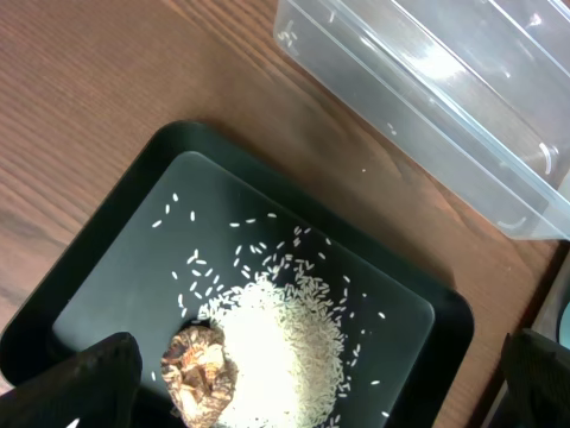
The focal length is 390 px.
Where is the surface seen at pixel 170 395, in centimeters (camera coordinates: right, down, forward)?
(-7.6, 12.1, 26.4)

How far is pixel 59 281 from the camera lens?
24.8cm

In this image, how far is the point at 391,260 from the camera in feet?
0.989

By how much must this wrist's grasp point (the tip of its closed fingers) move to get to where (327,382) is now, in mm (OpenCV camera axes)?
(24, 95, 198)

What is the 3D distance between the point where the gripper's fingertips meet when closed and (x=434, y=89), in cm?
19.9

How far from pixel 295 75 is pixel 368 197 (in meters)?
0.119

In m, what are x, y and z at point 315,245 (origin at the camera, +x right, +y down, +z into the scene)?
(0.024, 0.025, 0.303)

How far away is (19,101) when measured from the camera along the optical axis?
284 mm

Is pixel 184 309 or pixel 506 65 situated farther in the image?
pixel 506 65

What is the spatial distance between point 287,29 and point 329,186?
0.406 ft

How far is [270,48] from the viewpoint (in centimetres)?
32.2

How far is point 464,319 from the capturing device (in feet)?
0.945

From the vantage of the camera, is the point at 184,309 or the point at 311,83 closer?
the point at 184,309

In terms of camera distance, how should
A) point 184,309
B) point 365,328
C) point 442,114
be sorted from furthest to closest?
1. point 365,328
2. point 184,309
3. point 442,114

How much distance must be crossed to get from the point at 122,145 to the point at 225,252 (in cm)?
10.7

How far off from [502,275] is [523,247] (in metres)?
0.035

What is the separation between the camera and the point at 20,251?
27.3 centimetres

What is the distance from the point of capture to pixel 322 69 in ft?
1.002

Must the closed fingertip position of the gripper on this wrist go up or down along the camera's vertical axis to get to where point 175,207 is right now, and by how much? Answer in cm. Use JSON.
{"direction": "up", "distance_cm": 3.9}

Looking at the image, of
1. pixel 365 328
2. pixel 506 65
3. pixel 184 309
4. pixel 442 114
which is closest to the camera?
pixel 442 114

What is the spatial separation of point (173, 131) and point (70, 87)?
0.087m

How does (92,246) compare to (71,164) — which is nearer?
(92,246)

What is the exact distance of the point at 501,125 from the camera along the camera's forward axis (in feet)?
1.155

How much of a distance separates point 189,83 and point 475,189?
24.3 centimetres

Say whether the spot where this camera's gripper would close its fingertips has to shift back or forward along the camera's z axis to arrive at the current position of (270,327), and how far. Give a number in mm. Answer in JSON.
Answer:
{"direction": "forward", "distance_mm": 194}

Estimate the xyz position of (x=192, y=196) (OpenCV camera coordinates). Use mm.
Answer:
(-67, -13, 291)

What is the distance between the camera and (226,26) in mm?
317
